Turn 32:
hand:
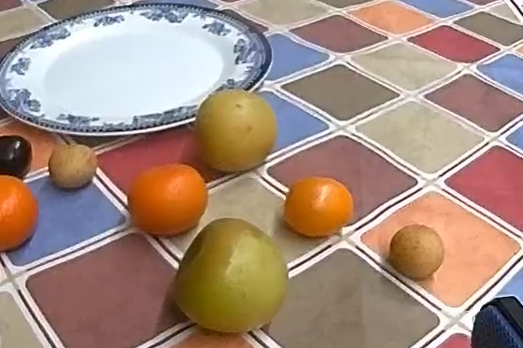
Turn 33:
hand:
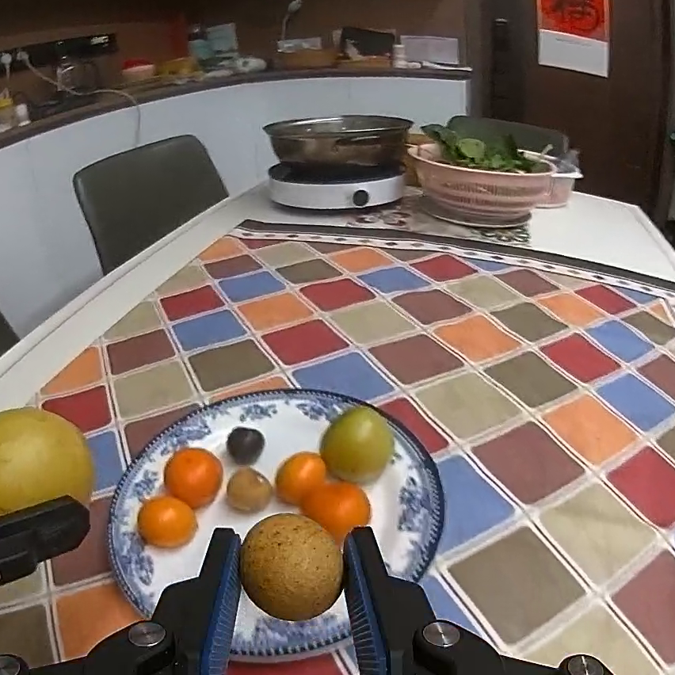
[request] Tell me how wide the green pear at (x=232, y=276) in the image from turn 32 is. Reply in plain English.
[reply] The physical width of the green pear at (x=232, y=276) in the image from turn 32 comes out to 4.5 centimetres.
